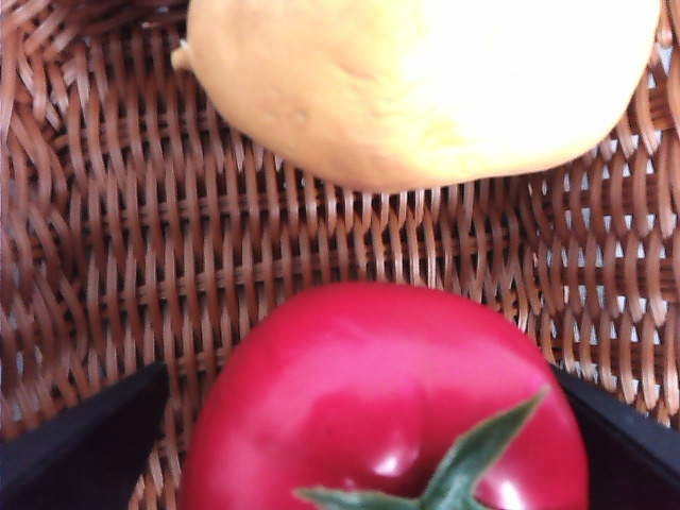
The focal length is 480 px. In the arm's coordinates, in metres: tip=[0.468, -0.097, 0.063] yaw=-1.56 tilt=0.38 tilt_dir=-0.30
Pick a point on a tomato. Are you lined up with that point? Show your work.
Tomato: at (383, 405)
Spot straight below the gripper: (351, 371)
Error right in the picture: about -0.001 m
Error up in the picture: about 0.006 m (measured in the arm's xy plane; from this camera angle, the point appears below the landing spot)
Picture right, in the arm's axes = (cos(yaw), sin(yaw)) = (cos(-1.56), sin(-1.56)) = (0.011, -1.000)
Picture up, in the arm's axes = (-sin(yaw), cos(yaw)) = (1.000, 0.011)
Move = error right * picture right + error up * picture up = -0.001 * (0.011, -1.000) + 0.006 * (1.000, 0.011) = (0.006, 0.001) m
New position = tip + move = (0.468, -0.097) + (0.006, 0.001) = (0.474, -0.096) m
Length of the move = sqrt(0.006^2 + 0.001^2) = 0.006 m
Lined up (within 0.02 m)? 0.006 < 0.02, so yes
